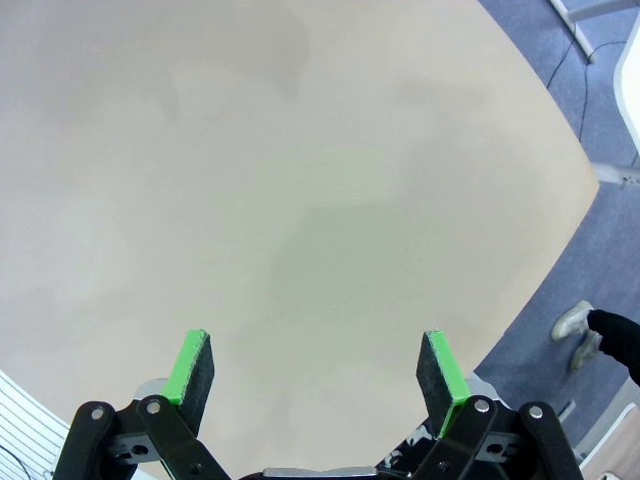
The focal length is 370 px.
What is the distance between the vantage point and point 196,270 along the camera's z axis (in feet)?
0.941

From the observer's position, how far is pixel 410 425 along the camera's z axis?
36.7cm

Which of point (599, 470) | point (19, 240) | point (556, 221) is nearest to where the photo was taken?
point (19, 240)

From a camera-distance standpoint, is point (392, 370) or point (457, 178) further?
point (392, 370)

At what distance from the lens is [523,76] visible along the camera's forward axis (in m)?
0.309

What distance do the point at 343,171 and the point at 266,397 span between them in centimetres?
21.8

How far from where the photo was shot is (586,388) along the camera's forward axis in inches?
66.87

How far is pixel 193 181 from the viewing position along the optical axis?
27.2 centimetres

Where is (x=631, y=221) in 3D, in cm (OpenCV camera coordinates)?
(171.8, -11.8, 150.7)

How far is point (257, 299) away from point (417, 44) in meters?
0.262

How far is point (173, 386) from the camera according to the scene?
94mm

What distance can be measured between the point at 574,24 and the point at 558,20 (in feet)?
0.264

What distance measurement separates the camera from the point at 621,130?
139.0cm

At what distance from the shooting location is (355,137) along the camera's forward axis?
291 mm

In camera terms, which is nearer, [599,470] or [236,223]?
[236,223]

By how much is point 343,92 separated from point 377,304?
0.610 feet

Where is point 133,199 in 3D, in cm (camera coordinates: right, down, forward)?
(-14.8, -3.3, 26.5)

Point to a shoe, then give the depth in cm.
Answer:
[574, 324], 142.7 cm
